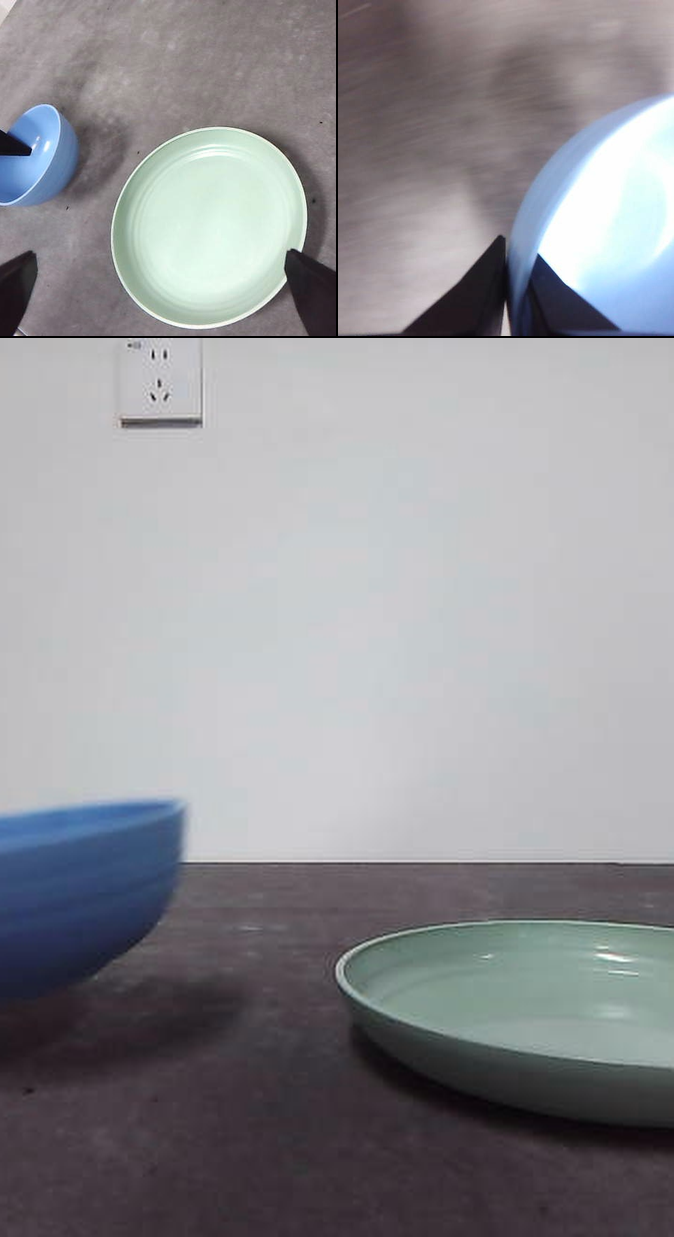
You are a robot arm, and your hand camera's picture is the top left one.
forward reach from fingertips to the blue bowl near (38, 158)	36 centimeters
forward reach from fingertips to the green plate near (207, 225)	20 centimeters
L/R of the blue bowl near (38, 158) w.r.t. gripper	left
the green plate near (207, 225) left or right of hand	right
